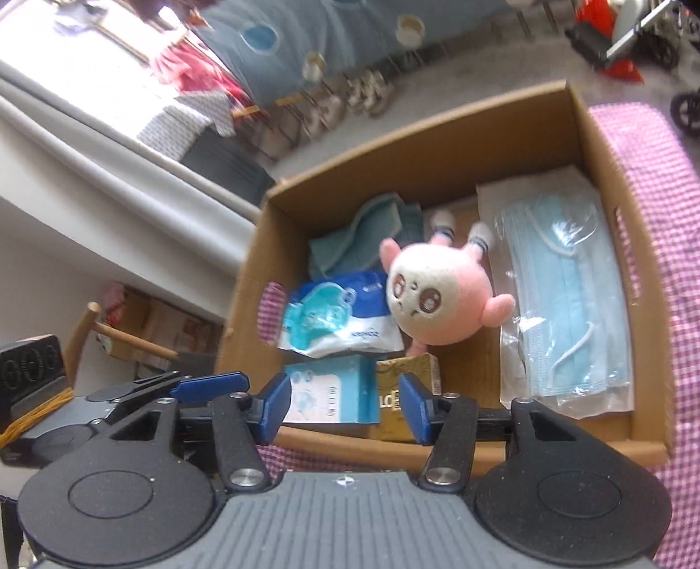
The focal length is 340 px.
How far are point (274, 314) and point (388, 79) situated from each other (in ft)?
4.958

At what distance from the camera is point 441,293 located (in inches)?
9.52

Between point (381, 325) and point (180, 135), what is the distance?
4.274ft

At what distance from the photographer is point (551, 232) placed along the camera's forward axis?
243 millimetres

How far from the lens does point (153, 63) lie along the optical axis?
4.780ft

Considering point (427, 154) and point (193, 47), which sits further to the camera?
point (193, 47)

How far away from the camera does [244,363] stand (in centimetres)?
32.9

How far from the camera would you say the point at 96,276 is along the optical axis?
3.680 ft

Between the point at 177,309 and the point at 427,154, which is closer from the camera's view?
the point at 427,154

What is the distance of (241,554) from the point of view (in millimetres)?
36

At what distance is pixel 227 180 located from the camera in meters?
1.357

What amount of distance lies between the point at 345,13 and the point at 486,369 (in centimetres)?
157.4

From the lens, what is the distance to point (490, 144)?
266 millimetres

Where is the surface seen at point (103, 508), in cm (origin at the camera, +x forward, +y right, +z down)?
(3.7, -4.4, 3.9)

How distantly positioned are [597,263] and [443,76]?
55.38 inches

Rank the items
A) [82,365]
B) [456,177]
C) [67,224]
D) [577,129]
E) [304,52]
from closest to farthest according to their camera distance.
[577,129] < [456,177] < [67,224] < [82,365] < [304,52]

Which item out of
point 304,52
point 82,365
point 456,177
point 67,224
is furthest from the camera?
point 304,52

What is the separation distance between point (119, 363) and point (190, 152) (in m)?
1.003

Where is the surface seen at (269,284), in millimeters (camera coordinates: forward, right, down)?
(377, -92, 0)

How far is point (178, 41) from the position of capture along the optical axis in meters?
1.359

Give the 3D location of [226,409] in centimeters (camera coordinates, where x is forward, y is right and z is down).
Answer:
(8.8, -3.6, 3.6)

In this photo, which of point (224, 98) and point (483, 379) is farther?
point (224, 98)

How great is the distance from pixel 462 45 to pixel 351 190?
142.7cm
